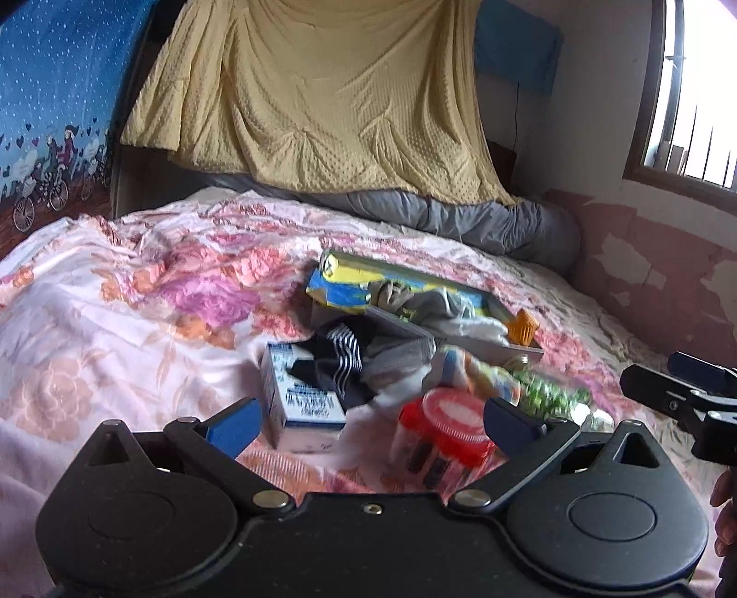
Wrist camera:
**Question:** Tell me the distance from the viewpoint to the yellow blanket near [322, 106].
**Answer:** 49.5 inches

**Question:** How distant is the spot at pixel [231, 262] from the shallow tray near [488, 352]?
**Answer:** 15.7 inches

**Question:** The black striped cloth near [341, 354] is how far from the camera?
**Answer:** 13.3 inches

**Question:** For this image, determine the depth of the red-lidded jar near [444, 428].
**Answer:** 9.8 inches

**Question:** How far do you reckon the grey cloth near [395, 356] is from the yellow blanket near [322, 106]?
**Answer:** 51.6 inches

